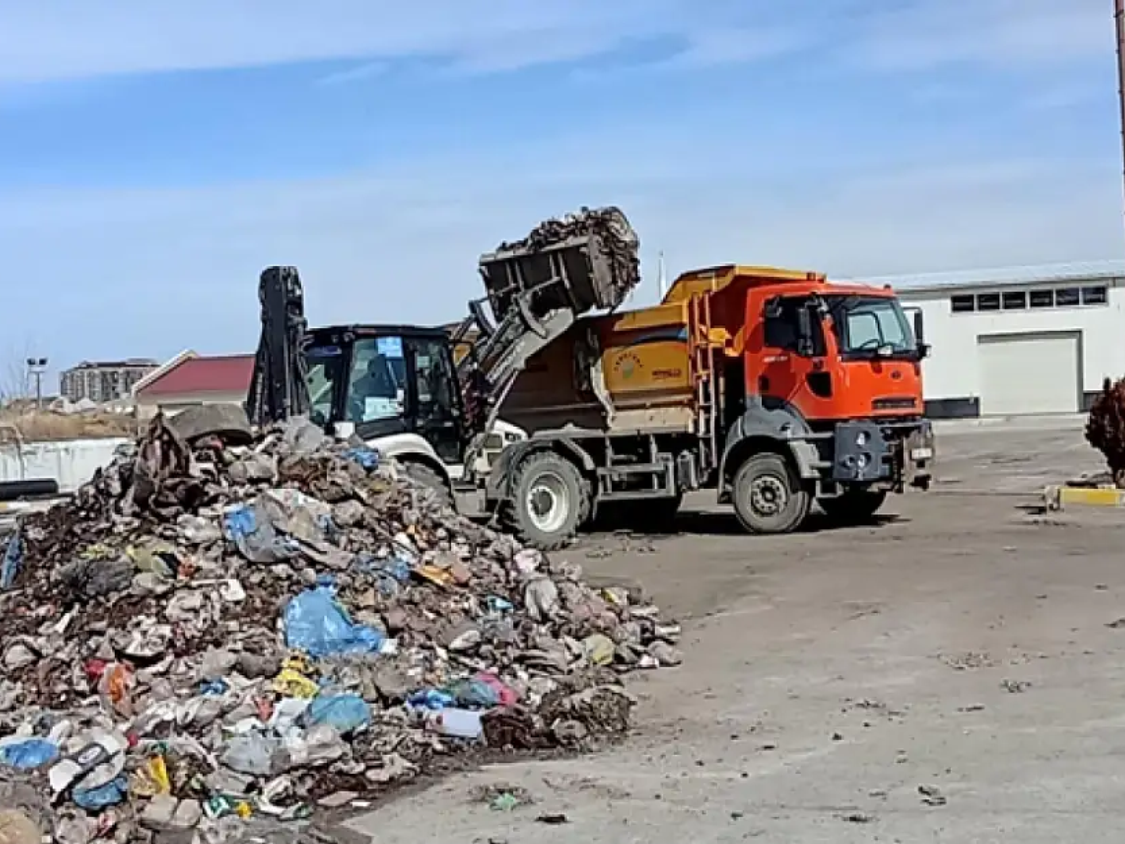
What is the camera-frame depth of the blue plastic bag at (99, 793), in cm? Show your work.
Edges: (71, 799), (127, 784)
True size across the line of sight ≈ 28.2 cm
Apparent size = √((127 - 71)² + (799 - 784)²) = 58 px
Focal length ≈ 1530 px
Depth = focal length × true size / apparent size = 1530 × 28.2 / 58 = 743.9 cm
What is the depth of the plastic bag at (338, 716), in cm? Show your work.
Edges: (307, 705), (371, 718)
True size across the line of sight ≈ 36.7 cm
Apparent size = √((371 - 307)² + (718 - 705)²) = 65 px
Depth = focal length × true size / apparent size = 1530 × 36.7 / 65 = 863.9 cm
